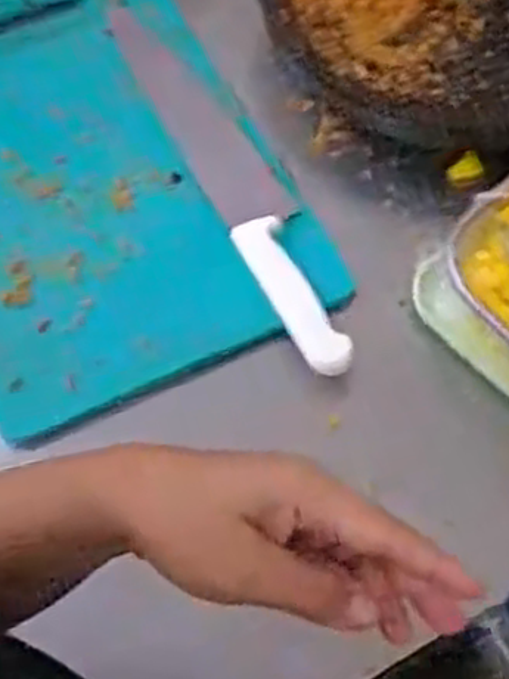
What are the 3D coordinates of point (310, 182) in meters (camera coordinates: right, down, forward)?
(0.042, -0.116, 0.775)

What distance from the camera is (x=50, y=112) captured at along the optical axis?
2.626 feet

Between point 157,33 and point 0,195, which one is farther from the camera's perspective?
point 157,33

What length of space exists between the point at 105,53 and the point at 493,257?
1.116 feet

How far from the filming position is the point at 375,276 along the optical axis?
73.2cm

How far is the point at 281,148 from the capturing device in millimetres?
786

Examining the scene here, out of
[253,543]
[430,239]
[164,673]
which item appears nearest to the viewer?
[253,543]

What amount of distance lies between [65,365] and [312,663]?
245mm

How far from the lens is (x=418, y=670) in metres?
0.550

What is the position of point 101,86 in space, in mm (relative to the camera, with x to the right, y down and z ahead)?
(-116, -192, 810)

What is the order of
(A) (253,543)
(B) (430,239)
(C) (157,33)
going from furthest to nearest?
(C) (157,33) > (B) (430,239) > (A) (253,543)

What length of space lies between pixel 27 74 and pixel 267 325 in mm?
289

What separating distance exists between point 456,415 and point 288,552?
1.050 feet

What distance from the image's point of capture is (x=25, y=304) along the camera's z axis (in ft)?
2.283

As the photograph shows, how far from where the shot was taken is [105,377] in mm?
695

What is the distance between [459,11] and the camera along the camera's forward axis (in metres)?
0.802

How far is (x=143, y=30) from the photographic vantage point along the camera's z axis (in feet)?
2.695

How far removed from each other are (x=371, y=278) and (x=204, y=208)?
12.5 centimetres

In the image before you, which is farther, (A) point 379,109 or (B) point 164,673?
(A) point 379,109

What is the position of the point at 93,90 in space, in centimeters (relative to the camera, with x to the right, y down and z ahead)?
(-12.1, -18.9, 80.9)

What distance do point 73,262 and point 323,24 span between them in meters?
0.264

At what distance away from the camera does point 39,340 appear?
69.2cm

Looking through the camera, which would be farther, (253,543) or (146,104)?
(146,104)
